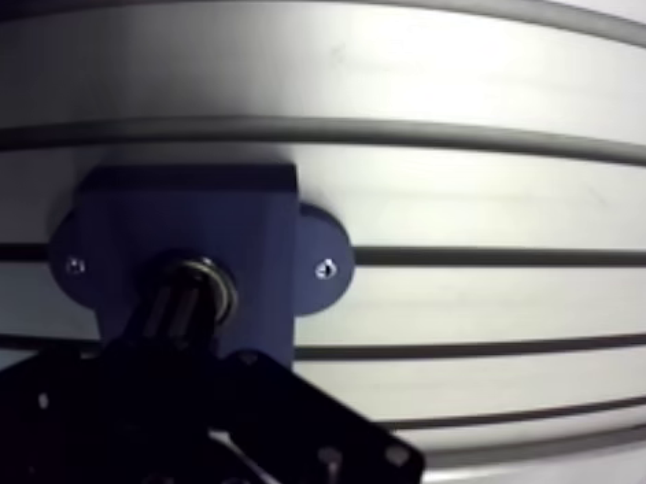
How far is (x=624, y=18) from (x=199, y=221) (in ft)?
0.580

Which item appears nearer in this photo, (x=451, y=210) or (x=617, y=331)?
(x=451, y=210)

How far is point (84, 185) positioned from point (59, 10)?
0.065 meters

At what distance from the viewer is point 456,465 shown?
26.8 cm

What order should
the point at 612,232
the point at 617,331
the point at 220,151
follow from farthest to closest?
the point at 617,331
the point at 612,232
the point at 220,151

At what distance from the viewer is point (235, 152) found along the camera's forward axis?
182 mm

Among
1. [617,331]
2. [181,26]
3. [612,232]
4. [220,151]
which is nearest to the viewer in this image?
[181,26]

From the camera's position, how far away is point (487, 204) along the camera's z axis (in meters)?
0.199

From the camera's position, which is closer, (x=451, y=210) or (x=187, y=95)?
(x=187, y=95)

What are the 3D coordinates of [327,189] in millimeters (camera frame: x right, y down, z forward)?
(2, -19, 192)

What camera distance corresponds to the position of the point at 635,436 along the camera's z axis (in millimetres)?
281

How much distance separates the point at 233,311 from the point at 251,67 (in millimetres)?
83

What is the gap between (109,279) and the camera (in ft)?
0.567

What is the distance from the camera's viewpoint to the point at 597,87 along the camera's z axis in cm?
17.8

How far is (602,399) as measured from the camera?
265mm

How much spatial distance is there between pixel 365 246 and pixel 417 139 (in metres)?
0.046

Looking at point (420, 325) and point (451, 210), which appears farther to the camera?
point (420, 325)

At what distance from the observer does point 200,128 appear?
18.1 centimetres

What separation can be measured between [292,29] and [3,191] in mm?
128

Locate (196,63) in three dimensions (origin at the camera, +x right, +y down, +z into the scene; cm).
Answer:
(-4.1, -6.0, 16.5)

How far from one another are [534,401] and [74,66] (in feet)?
0.872

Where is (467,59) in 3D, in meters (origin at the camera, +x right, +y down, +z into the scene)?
(0.051, -0.064, 0.172)

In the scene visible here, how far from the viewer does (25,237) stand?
0.190 m
